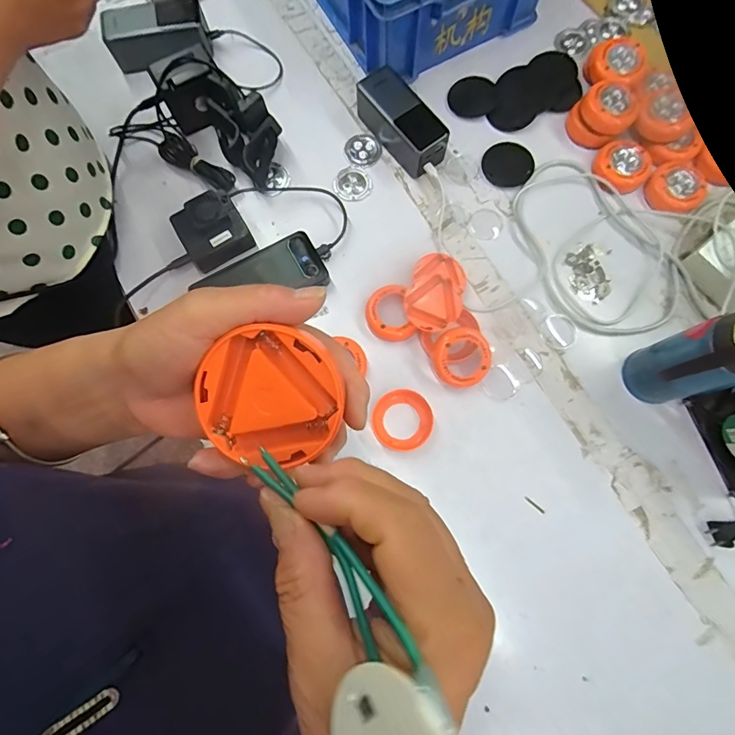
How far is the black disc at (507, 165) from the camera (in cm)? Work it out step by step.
Edges: (480, 165), (535, 165)
Real size ≈ 7.1 cm
Size in pixels = 535 − 480 = 55 px
Focal length ≈ 430 px
Distance = focal length × real size / size in pixels = 430 × 7.1 / 55 = 55.5 cm
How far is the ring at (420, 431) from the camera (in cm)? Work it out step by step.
Edges: (370, 420), (434, 420)
Real size ≈ 7.1 cm
Size in pixels = 434 − 370 = 64 px
Distance = focal length × real size / size in pixels = 430 × 7.1 / 64 = 47.7 cm
